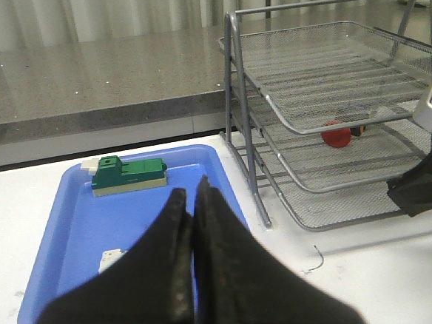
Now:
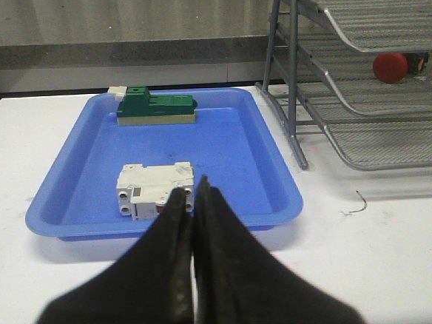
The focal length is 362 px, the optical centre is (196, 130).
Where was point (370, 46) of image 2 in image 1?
[310, 127]
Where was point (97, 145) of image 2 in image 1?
[75, 222]
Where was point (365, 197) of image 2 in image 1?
[322, 251]
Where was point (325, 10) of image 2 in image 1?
[267, 96]
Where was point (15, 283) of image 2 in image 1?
out of view
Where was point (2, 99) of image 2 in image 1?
out of view
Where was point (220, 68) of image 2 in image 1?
[185, 122]
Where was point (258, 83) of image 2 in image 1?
[222, 133]
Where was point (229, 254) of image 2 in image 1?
on the gripper
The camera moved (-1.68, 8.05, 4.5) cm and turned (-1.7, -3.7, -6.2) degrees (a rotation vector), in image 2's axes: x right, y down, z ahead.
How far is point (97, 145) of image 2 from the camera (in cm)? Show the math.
In image 1: (75, 222)
Lens distortion: small
With the camera's turn undone = (75, 222) rotated by (1.7, 3.7, 6.2) degrees = (93, 197)
Shift in y = 197 − 145 = 52 px
Pixels from centre = 197 − 130 = 67 px
Depth = (focal length × move down − pixels from centre × move ahead) ÷ shift = (362 × 8.05 − 67 × 4.5) ÷ 52 = (2914.1 − 301.5) ÷ 52 = 2612.6 ÷ 52 = 50.2 cm
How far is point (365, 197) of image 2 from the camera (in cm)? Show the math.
In image 1: (322, 251)
Lens distortion: small
With the camera's turn undone = (322, 251) rotated by (1.7, 3.7, 6.2) degrees = (334, 256)
Shift in y = 256 − 197 = 59 px
Pixels from centre = 256 − 130 = 126 px
Depth = (focal length × move down − pixels from centre × move ahead) ÷ shift = (362 × 8.05 − 126 × 4.5) ÷ 59 = (2914.1 − 567) ÷ 59 = 2347.1 ÷ 59 = 39.8 cm
